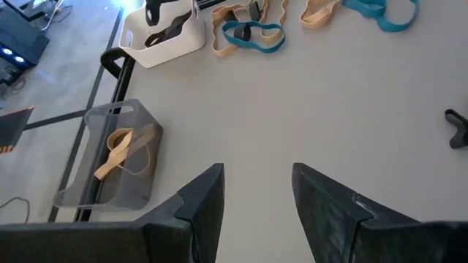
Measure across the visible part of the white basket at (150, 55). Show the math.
True span ≈ 20.1 cm
Edges: (120, 47), (198, 17)
Span in pixels = √((198 − 120)² + (47 − 17)²) = 84 px
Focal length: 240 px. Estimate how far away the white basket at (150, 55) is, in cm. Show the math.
Depth = focal length × true span ÷ span in pixels = 240 × 20.1 ÷ 84 = 57.4 cm
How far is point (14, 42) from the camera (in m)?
2.57
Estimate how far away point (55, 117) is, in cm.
216.1
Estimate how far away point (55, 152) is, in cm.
194.2
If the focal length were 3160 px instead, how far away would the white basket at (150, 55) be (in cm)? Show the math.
Depth = focal length × true span ÷ span in pixels = 3160 × 20.1 ÷ 84 = 756.1 cm
